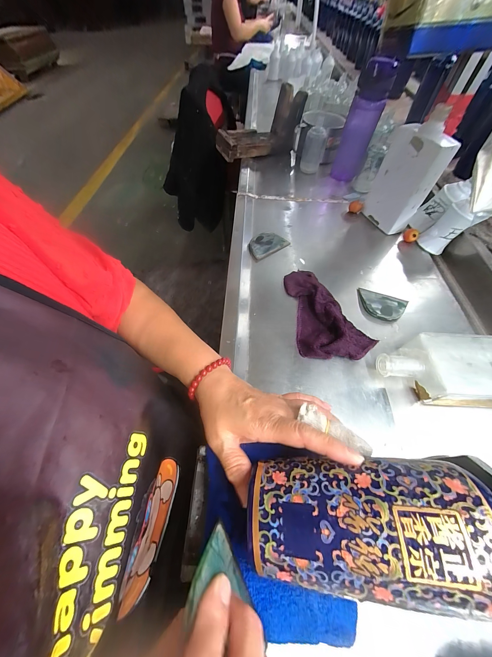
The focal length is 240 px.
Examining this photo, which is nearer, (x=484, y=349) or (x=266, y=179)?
(x=484, y=349)

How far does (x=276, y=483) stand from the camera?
186 millimetres

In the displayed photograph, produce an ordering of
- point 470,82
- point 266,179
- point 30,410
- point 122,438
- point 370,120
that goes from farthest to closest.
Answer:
point 266,179 → point 370,120 → point 470,82 → point 122,438 → point 30,410

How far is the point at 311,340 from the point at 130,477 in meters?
0.28

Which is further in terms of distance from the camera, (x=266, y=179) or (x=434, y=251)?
(x=266, y=179)

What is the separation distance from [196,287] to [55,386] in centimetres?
114.5

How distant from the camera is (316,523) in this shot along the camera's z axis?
0.16 metres

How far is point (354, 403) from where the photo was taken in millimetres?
331

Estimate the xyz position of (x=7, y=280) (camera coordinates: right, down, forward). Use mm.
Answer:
(-154, -31, 148)

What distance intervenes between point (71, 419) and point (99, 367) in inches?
1.63

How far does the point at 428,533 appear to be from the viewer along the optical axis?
0.492 ft

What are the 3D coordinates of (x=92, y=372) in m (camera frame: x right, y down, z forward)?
(-0.119, 0.034, 0.182)

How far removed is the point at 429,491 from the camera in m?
0.16

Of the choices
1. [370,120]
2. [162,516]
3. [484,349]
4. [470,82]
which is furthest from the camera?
[370,120]

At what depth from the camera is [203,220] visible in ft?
4.09

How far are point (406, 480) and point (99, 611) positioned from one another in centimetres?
22.1

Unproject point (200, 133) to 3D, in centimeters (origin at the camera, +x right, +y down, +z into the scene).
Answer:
(-19.6, -83.9, 99.0)

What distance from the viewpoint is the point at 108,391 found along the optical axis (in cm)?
18.9

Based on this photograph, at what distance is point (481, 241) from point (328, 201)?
1.085 ft

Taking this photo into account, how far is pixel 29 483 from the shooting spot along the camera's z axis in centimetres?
13.7

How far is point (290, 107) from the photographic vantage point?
2.256 ft

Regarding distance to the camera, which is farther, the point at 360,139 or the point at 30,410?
the point at 360,139

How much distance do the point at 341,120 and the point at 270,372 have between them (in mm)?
857
